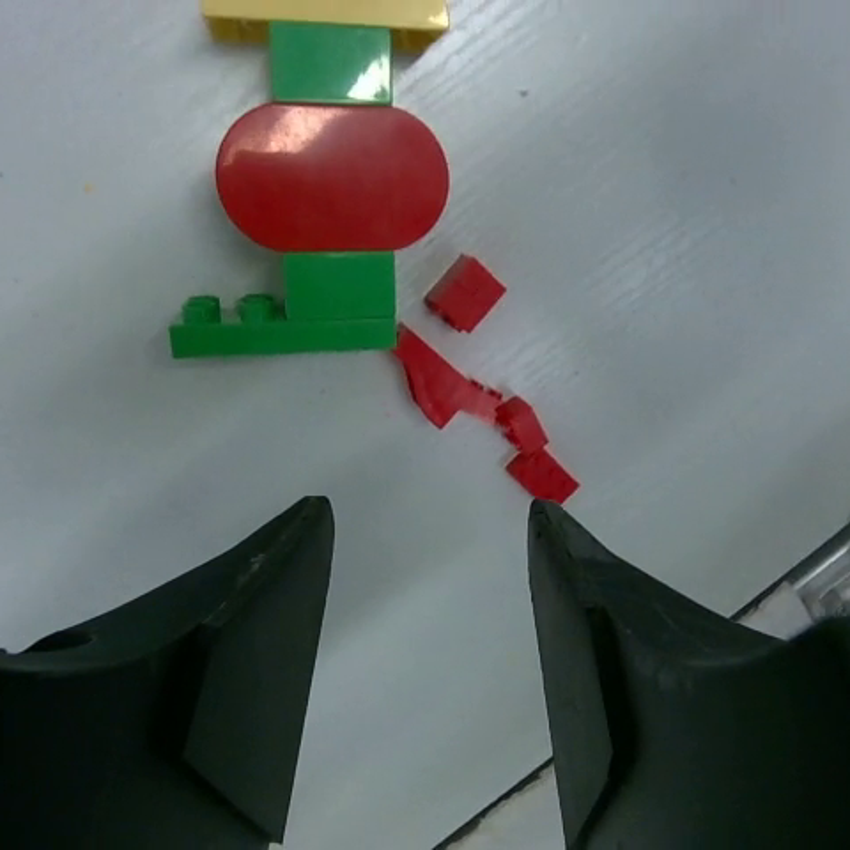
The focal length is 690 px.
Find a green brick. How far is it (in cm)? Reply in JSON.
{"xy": [321, 62], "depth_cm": 17.6}
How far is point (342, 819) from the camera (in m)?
0.293
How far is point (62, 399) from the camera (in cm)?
21.3
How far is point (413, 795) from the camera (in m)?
0.299
